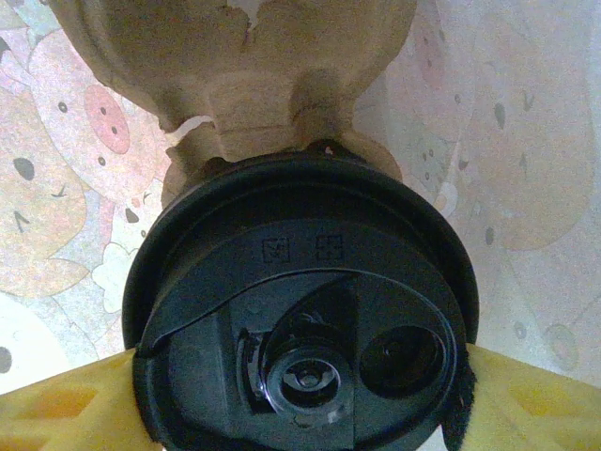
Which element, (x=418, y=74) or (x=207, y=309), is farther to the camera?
(x=418, y=74)

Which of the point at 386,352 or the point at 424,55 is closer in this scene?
the point at 386,352

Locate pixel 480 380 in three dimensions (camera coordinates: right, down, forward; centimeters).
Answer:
(3.6, 3.0, 7.2)

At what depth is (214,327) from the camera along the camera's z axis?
75 millimetres

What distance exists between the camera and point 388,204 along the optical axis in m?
0.085

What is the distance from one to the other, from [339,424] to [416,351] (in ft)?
0.078

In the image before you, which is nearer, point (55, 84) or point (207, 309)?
point (207, 309)

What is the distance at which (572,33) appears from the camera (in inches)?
6.52

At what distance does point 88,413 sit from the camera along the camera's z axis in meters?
0.061

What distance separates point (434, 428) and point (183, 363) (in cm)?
5.9

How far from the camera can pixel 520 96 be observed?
0.603 ft

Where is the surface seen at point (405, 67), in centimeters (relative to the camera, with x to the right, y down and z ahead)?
(5.2, -7.6, 17.5)

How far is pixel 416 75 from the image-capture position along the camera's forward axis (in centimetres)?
17.7

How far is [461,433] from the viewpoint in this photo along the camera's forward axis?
79 millimetres

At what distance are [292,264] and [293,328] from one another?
14 mm

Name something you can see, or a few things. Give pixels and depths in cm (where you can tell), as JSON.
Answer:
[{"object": "pulp carrier", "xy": [236, 85]}, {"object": "takeout coffee", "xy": [300, 311], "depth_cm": 7.4}]

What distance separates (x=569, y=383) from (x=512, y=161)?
0.169m

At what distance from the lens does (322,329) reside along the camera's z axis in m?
0.076
